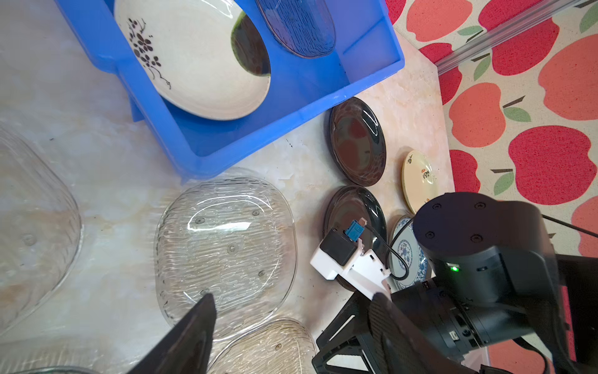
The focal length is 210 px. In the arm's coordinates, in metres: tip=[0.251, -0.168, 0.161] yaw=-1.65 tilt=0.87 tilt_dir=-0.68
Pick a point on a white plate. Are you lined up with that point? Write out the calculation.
White plate: pixel (181, 33)
Going straight down, the gripper lands at: (210, 264)
Offset right in the image: about -0.051 m
Offset up in the image: about 0.223 m
Image right, in the arm's axes = (cos(yaw), sin(yaw)) = (cos(-1.65), sin(-1.65)) = (-0.079, -0.997)
Image up, in the arm's axes = (-sin(yaw), cos(yaw)) = (0.997, -0.079)
Move = offset right * image right + offset up * image up = -0.051 * (-0.079, -0.997) + 0.223 * (0.997, -0.079) = (0.226, 0.033) m
New position = tip + move = (0.251, -0.168) + (0.226, 0.033) = (0.477, -0.135) m
Length of the move = sqrt(0.226^2 + 0.033^2) = 0.228 m
Lined up (within 0.02 m)? 0.228 >= 0.02, so no
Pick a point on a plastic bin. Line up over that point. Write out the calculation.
Plastic bin: pixel (360, 57)
Going straight down, the gripper lands at: (210, 264)
Offset right in the image: about 0.213 m
Offset up in the image: about 0.304 m
Image right, in the arm's axes = (cos(yaw), sin(yaw)) = (cos(-1.65), sin(-1.65)) = (-0.079, -0.997)
Image up, in the arm's axes = (-sin(yaw), cos(yaw)) = (0.997, -0.079)
Move = offset right * image right + offset up * image up = 0.213 * (-0.079, -0.997) + 0.304 * (0.997, -0.079) = (0.286, -0.236) m
New position = tip + move = (0.251, -0.168) + (0.286, -0.236) = (0.537, -0.404) m
Length of the move = sqrt(0.286^2 + (-0.236)^2) = 0.371 m
Lined up before moving (within 0.02 m)? 0.371 >= 0.02, so no
